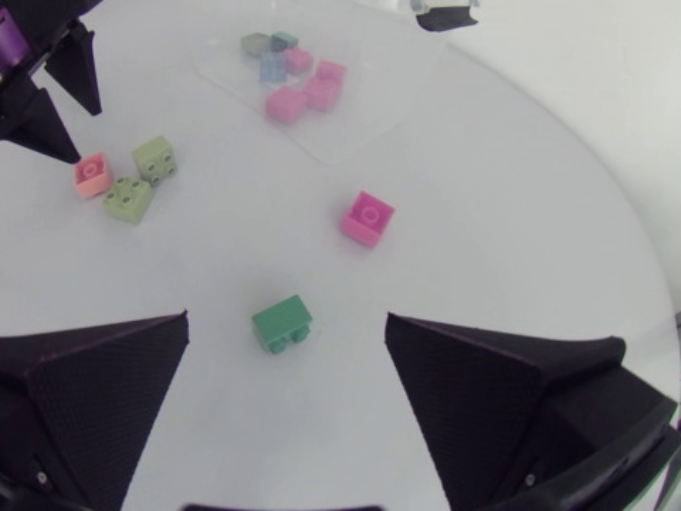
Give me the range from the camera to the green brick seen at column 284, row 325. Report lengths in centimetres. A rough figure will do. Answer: 18 cm
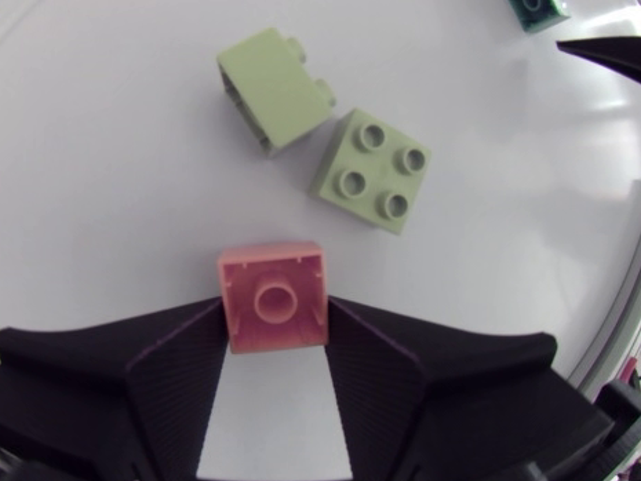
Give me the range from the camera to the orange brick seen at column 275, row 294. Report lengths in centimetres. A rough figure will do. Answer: 9 cm
